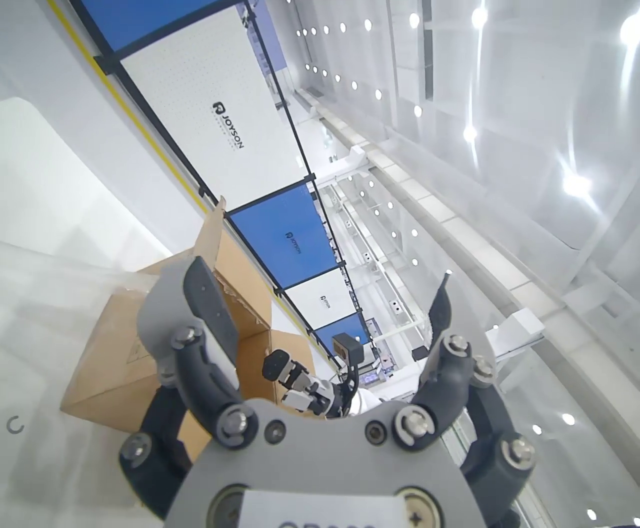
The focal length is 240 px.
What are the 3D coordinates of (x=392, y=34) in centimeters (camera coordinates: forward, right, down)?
(796.2, 231.6, -813.3)

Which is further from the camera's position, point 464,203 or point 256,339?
point 464,203

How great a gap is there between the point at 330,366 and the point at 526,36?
941.2 cm

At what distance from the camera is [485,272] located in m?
7.869

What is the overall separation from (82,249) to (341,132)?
40.038 feet

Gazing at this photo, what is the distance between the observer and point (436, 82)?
7769 millimetres

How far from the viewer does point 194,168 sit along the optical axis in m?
2.208

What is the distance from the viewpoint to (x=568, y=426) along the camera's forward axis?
6099 millimetres

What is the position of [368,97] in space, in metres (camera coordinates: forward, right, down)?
(10.227, 1.830, -7.300)

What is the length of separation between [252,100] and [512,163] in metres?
8.054

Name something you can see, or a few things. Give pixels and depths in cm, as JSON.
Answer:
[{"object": "box", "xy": [109, 349], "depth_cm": 32.4}]

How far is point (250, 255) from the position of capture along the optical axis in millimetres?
3103

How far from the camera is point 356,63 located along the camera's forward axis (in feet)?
32.324

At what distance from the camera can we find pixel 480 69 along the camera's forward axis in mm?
6471

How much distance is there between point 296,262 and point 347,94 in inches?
443.92

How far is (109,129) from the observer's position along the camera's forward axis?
147.0 cm

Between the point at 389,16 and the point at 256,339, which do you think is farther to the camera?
the point at 389,16

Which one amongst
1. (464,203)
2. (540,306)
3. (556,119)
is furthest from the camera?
(464,203)
